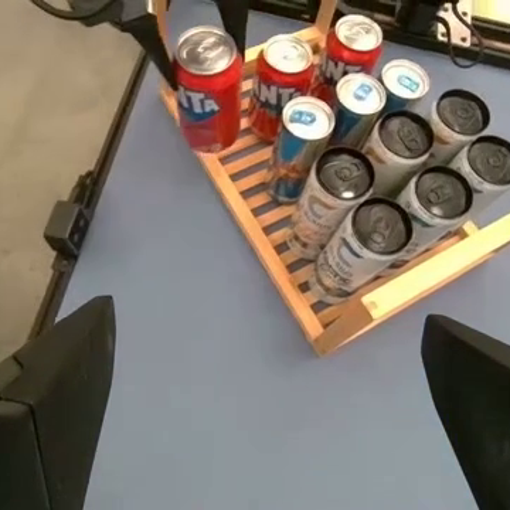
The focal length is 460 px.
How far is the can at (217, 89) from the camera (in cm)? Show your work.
Actual span: about 5.7 cm
Edge pixels: (179, 89), (240, 89)
Span in the image = 240 - 179 = 61 px
Depth = focal length * actual span / span in the image = 460 * 5.7 / 61 = 43.0 cm
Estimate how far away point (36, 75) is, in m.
1.744
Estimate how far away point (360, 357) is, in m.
0.500
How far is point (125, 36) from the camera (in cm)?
188.9
